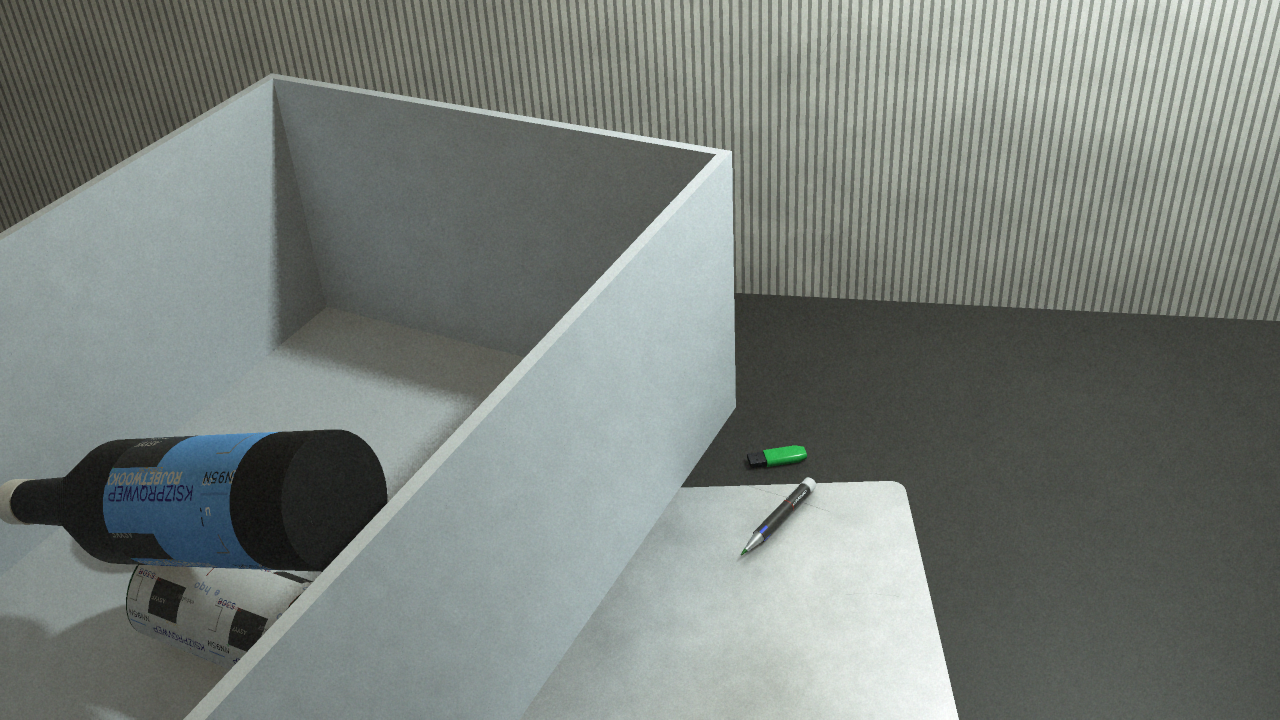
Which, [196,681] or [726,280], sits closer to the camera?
[196,681]

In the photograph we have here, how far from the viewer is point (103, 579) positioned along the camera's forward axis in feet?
2.902

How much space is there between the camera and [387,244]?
1.072 metres

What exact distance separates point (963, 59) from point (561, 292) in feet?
1.268

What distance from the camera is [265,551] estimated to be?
0.679 metres

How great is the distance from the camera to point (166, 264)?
0.967 metres

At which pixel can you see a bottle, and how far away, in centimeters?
(212, 499), 68.9 centimeters

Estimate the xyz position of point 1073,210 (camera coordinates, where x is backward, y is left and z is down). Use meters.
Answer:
(-1.129, -0.379, -0.131)

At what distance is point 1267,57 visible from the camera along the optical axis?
102.2cm

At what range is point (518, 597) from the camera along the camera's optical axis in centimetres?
73.3

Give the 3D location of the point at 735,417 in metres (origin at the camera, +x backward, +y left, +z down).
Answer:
(-0.996, -0.074, 0.044)

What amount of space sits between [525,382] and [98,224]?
39.9cm

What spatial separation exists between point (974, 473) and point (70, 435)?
64.6cm

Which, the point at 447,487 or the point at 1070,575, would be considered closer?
the point at 447,487

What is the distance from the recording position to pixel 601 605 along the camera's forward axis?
2.764 feet

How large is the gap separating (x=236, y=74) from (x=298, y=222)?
0.204 metres

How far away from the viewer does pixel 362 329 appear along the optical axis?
1119 millimetres

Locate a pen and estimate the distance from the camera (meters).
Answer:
[780,514], 0.890 meters

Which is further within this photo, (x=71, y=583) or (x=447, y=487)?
(x=71, y=583)
